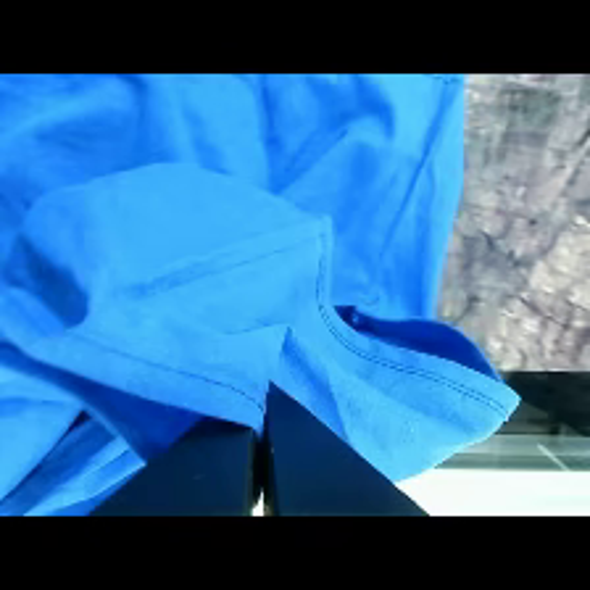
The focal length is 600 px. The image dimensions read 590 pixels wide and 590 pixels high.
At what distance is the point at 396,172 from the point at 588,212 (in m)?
0.127

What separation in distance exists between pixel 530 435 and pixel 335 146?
8.39 inches

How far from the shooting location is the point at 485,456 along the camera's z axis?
0.364 meters

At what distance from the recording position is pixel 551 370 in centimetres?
35.5

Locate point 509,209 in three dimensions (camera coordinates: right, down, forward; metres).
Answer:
(0.140, -0.065, 0.333)

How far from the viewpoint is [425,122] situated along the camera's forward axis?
0.940 ft

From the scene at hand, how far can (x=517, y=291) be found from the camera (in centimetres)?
34.4

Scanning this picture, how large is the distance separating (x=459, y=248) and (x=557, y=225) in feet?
0.181

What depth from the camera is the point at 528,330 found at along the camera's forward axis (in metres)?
0.349

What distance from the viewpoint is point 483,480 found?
36.7 cm

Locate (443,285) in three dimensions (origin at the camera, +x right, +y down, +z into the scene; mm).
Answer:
(106, -23, 341)

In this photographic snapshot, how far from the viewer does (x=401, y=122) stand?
11.13 inches

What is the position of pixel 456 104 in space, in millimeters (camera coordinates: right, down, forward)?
(95, -106, 287)

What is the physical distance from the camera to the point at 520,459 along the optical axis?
36.6 cm

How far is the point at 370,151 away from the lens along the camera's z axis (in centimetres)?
28.2

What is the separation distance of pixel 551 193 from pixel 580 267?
0.046 metres

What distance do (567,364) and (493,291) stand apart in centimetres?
6.5

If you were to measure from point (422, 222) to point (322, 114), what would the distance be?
0.232 feet
